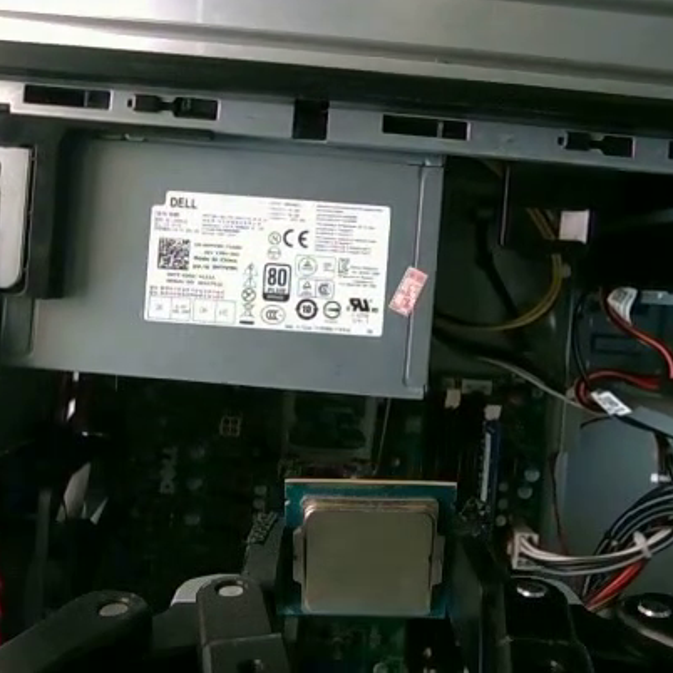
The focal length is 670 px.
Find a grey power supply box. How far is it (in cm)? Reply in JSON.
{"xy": [231, 262], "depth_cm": 21.6}
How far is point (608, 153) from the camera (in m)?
0.210
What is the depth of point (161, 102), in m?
0.206
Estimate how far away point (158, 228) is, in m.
0.215
